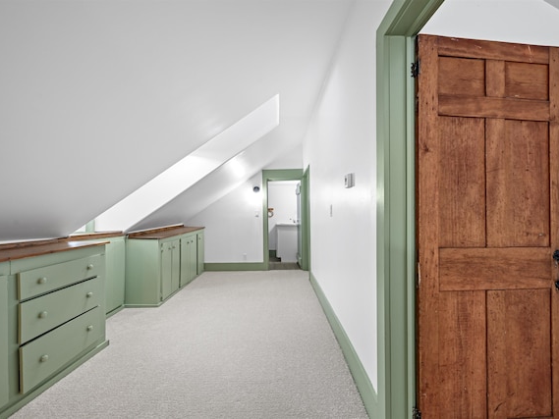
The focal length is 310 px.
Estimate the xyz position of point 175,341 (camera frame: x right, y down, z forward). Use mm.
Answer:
(-887, 1128, 2646)

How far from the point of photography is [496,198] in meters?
1.51

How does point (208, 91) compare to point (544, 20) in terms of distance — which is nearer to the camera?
point (544, 20)

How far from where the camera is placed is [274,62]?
2457mm

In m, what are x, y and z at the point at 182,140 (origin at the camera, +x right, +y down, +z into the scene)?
(-0.83, -0.58, 2.65)

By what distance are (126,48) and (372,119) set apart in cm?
123

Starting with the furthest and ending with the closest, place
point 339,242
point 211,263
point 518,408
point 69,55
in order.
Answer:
point 211,263
point 339,242
point 518,408
point 69,55

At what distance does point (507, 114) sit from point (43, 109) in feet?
6.98

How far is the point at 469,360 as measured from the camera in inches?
58.1

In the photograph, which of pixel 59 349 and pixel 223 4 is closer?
pixel 223 4

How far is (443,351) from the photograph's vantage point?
145 centimetres

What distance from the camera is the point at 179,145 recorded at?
2.69 m

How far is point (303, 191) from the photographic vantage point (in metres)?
6.10

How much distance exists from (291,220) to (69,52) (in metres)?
7.33

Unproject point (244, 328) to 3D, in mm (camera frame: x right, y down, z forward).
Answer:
(-339, 1130, 2977)

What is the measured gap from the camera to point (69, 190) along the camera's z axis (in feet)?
6.93

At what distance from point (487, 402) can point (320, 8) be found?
7.53 ft

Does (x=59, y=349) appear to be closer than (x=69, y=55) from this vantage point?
No

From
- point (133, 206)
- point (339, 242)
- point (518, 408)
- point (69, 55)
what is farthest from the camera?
point (133, 206)

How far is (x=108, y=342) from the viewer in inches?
101

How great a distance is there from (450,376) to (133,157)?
7.72 feet

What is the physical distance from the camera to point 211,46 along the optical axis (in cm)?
179

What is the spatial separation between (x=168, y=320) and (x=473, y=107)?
10.2 ft
